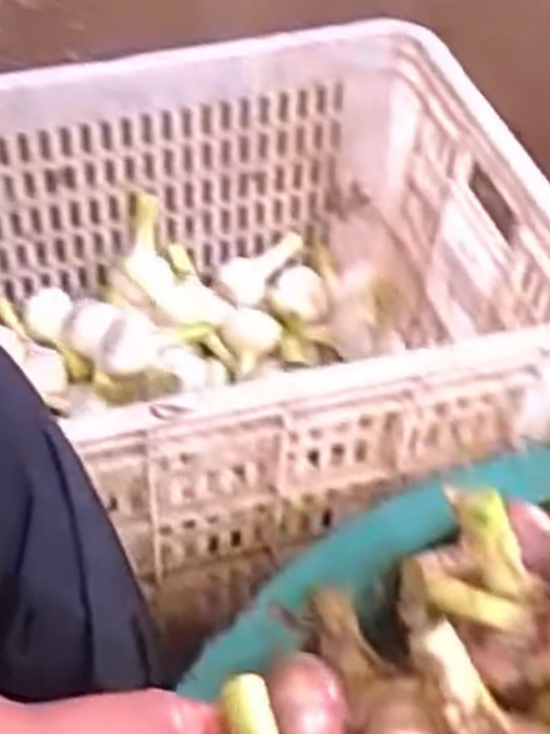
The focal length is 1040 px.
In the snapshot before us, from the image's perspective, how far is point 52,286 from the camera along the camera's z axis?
93.7 cm

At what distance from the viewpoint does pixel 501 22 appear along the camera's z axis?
5.253ft

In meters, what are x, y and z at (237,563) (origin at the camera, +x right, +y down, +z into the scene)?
(-0.027, 0.138, 0.736)

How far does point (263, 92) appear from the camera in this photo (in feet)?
2.824

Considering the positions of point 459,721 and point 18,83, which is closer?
point 459,721

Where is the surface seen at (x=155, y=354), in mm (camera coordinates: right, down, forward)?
(-100, -10, 873)

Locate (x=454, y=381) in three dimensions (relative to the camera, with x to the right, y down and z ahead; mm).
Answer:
(108, 9, 636)

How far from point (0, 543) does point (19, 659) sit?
0.174 feet

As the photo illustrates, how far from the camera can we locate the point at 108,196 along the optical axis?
0.890 metres

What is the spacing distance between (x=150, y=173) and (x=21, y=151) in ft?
0.370

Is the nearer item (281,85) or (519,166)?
(519,166)

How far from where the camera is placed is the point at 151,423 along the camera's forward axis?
0.576 m

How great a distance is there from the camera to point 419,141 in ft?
2.882

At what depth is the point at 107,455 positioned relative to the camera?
0.592 m

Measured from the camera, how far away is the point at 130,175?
34.71 inches

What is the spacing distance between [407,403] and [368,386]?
0.035 meters

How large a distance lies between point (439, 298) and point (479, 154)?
145mm

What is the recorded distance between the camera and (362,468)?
69.9cm

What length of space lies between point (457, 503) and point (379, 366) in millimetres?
106

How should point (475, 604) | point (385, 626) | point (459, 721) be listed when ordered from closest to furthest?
point (459, 721)
point (475, 604)
point (385, 626)

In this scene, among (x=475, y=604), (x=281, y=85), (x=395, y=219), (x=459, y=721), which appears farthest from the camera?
(x=395, y=219)

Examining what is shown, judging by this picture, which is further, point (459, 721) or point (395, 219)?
point (395, 219)

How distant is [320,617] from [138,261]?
17.40 inches
